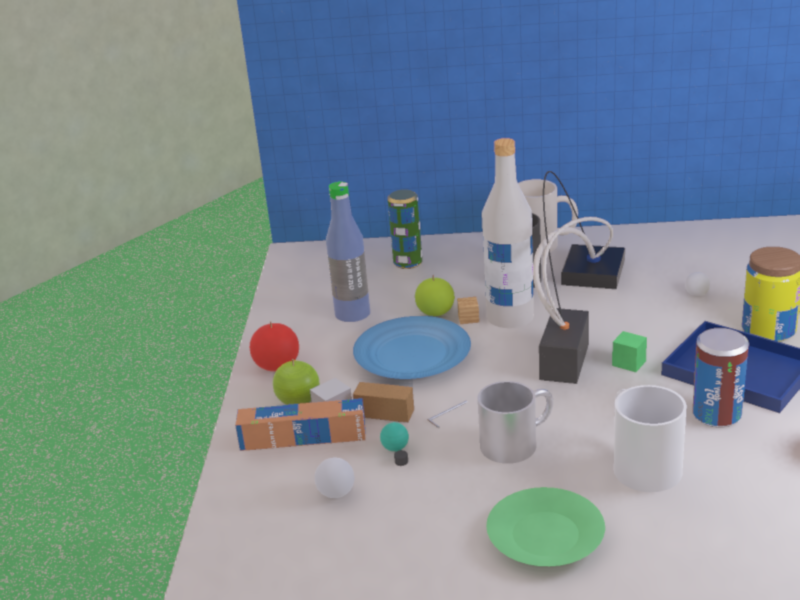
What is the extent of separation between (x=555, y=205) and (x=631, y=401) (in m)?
0.607

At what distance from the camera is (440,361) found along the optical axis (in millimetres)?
1707

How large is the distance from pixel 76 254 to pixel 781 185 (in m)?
2.529

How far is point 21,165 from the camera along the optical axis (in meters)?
3.598

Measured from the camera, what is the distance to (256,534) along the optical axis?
1.401 metres

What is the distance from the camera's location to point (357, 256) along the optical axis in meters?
1.789

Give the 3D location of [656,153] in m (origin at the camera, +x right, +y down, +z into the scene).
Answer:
(0.477, -0.273, 2.087)

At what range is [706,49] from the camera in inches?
78.24

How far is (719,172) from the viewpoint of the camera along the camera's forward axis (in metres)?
2.101

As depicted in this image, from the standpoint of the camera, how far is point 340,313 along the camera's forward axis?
183.8cm

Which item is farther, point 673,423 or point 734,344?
point 734,344

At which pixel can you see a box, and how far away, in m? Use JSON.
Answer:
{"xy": [300, 424], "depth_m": 1.536}

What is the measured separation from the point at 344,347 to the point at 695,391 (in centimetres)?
55.2

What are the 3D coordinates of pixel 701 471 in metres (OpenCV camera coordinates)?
(0.387, 0.220, 1.441)

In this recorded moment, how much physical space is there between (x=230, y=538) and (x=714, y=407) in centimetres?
65.8

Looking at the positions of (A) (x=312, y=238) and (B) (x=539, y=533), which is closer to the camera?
(B) (x=539, y=533)

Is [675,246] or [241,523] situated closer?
[241,523]

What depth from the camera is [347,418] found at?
60.40 inches
